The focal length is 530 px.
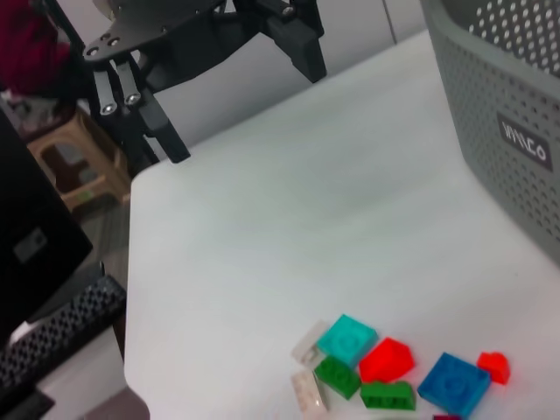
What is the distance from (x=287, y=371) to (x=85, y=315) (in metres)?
0.562

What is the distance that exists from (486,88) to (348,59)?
0.452 metres

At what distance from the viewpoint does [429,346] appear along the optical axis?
0.350 m

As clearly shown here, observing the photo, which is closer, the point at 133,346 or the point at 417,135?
the point at 133,346

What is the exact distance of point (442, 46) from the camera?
374mm

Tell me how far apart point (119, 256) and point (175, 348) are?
1590 millimetres

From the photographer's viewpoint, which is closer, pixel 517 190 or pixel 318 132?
pixel 517 190

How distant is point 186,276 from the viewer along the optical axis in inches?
20.44

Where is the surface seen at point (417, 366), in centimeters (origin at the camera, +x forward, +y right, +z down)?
(34.3, 8.5, 9.8)

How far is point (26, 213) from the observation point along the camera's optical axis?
75.2cm

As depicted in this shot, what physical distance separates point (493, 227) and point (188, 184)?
38.5 centimetres

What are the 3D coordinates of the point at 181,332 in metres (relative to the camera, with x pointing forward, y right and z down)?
(0.460, -0.090, 0.103)

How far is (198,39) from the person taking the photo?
0.321 metres

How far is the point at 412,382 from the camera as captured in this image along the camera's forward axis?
1.101ft

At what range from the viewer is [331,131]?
2.039ft

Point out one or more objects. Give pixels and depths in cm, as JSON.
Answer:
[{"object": "wooden stool", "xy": [74, 165], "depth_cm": 239.9}]

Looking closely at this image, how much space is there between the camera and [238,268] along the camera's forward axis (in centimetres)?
49.6

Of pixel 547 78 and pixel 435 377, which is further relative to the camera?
pixel 435 377
